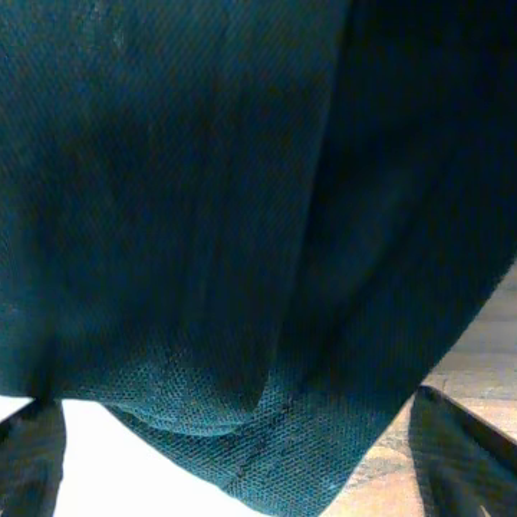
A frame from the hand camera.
**Question:** left or right for the black fabric at (173,210)
[A] left [B] right
**Answer:** [A]

**Question:** How much reach is still needed along the approach axis to get level with the black fabric at (173,210)?
**Answer:** 0.9 centimetres

**Question:** Check the wrist cam and decide if the hand goes up or down to aim at the black fabric at (173,210).
[A] up [B] down
**Answer:** [A]

